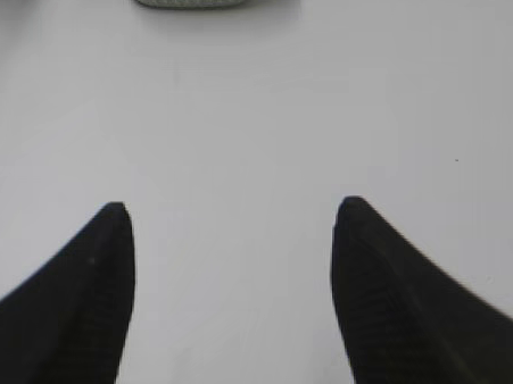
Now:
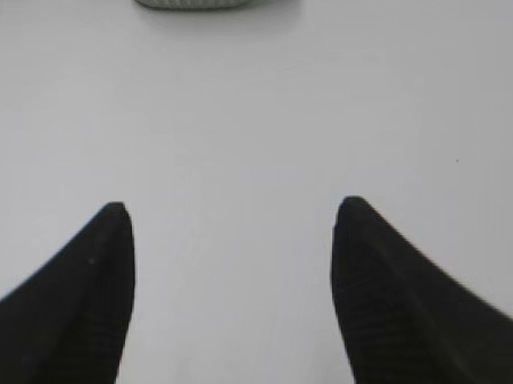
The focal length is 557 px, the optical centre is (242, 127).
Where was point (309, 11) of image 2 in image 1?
[309, 11]
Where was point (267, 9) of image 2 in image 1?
[266, 8]
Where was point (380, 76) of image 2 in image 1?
[379, 76]
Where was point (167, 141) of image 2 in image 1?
[166, 141]
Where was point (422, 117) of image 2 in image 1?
[421, 117]
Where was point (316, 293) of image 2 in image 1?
[315, 294]
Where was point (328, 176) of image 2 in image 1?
[327, 176]
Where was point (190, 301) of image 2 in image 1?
[189, 302]
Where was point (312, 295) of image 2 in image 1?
[311, 296]
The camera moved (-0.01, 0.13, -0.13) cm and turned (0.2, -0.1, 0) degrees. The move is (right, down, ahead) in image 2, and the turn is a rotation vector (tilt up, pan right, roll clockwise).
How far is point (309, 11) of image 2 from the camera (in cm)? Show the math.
Same point in image 1: (309, 11)
Lens distortion: small
With the camera's turn undone = (309, 11) rotated by (-0.2, 0.1, 0) degrees = (310, 13)
Disparity in y = 13 − 11 = 2 px, too small to triangulate
Depth by eye ≈ 48.9 cm
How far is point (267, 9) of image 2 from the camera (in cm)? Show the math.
Same point in image 1: (266, 8)
Lens distortion: small
With the camera's turn undone = (266, 8) rotated by (-0.2, 0.1, 0) degrees = (267, 10)
Disparity in y = 10 − 9 = 1 px, too small to triangulate
Depth by eye ≈ 49.1 cm
